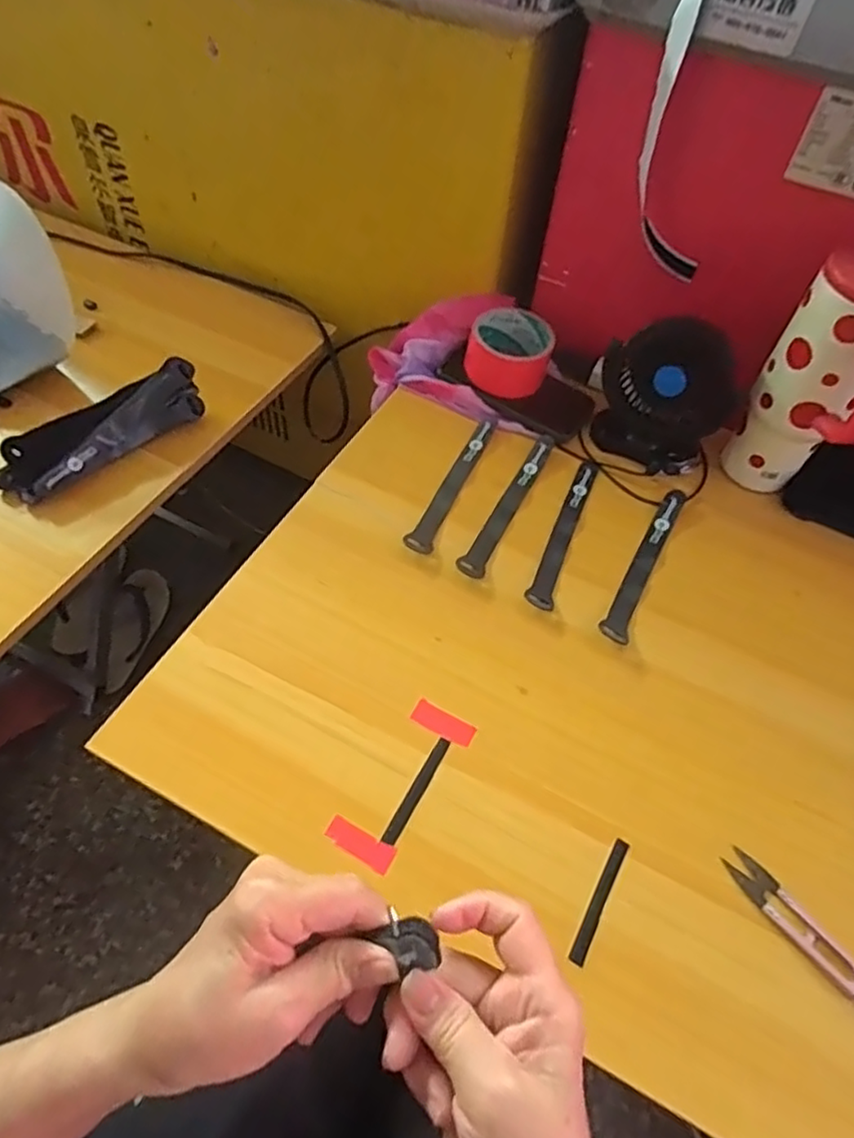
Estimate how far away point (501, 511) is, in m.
0.613
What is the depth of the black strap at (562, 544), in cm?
60.6
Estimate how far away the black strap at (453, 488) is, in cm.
63.0
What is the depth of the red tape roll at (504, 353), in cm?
67.9
